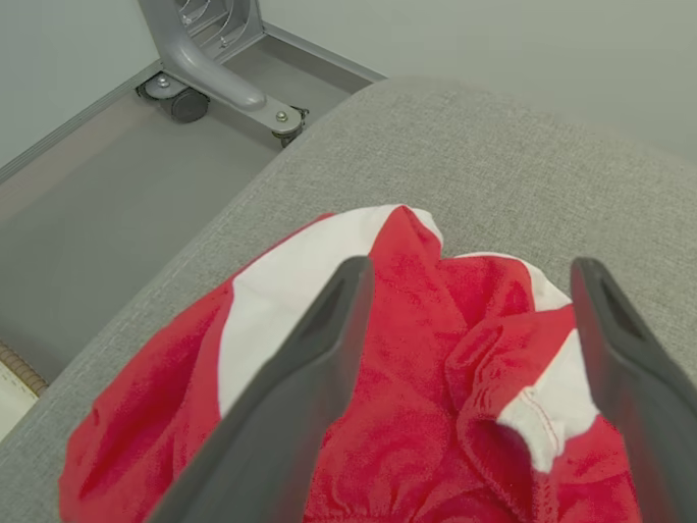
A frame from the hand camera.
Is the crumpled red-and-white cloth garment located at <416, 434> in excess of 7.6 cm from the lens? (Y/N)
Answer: Y.
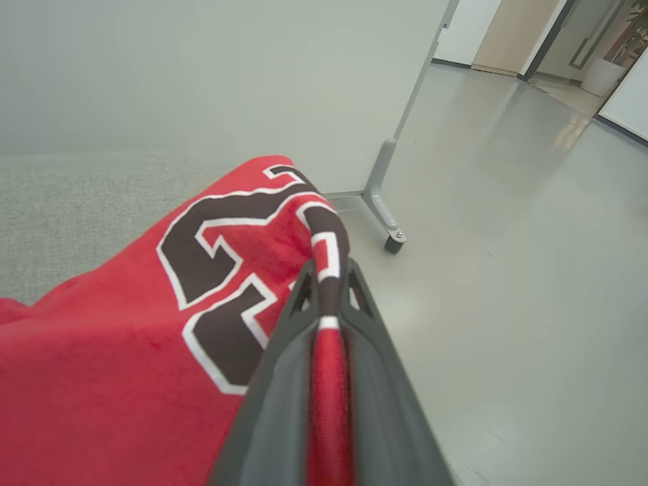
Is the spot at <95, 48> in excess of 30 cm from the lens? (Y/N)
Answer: Y.
